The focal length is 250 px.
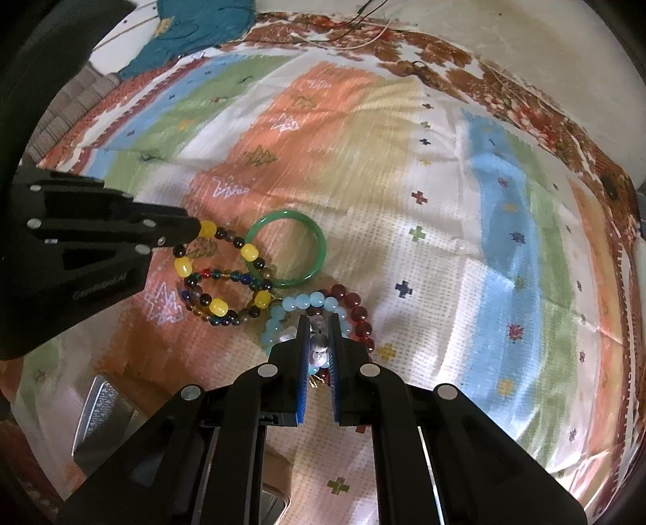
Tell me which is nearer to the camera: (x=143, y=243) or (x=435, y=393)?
(x=435, y=393)

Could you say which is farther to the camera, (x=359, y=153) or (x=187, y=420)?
(x=359, y=153)

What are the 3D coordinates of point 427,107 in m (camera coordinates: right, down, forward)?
(0.181, -0.272, 0.340)

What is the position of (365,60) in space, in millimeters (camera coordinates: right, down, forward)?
(98, -473, 424)

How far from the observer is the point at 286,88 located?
33.1 cm

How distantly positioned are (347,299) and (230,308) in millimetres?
97

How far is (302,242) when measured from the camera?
223mm

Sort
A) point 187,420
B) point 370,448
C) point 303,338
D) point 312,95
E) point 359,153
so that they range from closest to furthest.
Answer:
point 187,420 < point 303,338 < point 370,448 < point 359,153 < point 312,95

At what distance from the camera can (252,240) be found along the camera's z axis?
0.722ft

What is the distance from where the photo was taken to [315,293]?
0.626 feet

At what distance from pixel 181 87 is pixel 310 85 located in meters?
0.272

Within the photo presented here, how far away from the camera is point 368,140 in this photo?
0.287 metres

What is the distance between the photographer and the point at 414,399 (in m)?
0.069

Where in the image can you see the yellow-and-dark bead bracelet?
(220, 275)

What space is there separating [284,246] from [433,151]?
242mm

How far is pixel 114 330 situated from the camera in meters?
0.160

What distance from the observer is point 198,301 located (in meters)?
0.189

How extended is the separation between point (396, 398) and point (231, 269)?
180mm
